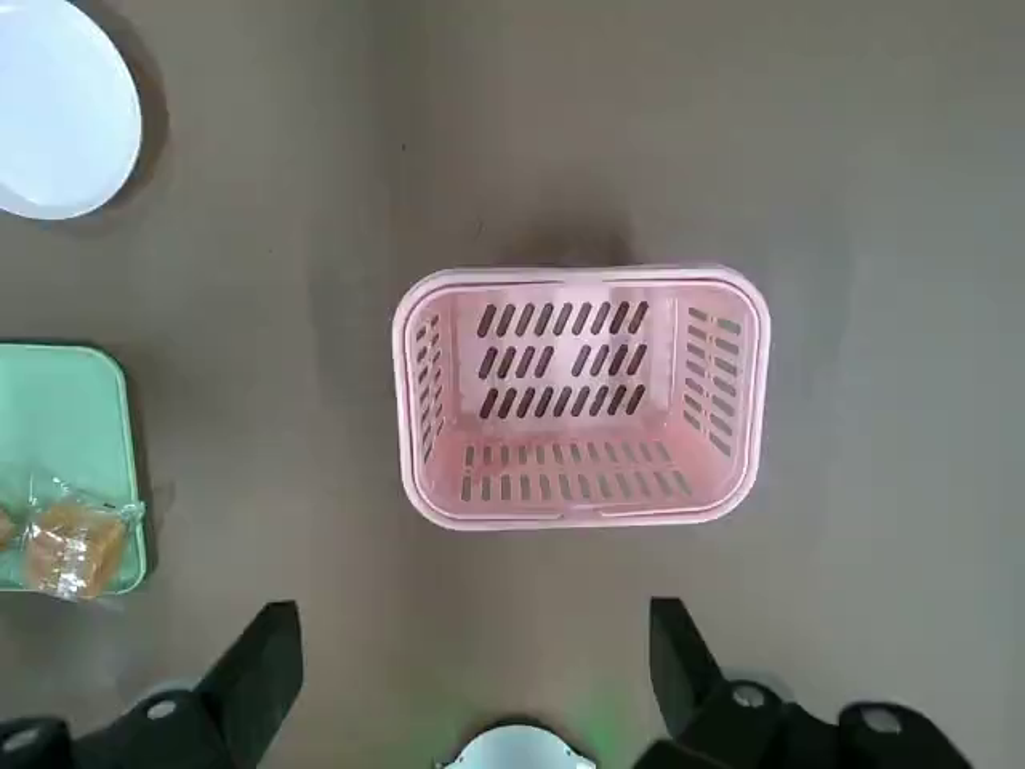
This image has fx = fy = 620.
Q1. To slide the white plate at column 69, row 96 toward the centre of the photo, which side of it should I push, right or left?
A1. Left

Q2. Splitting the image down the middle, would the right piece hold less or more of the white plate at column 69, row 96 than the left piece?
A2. Less

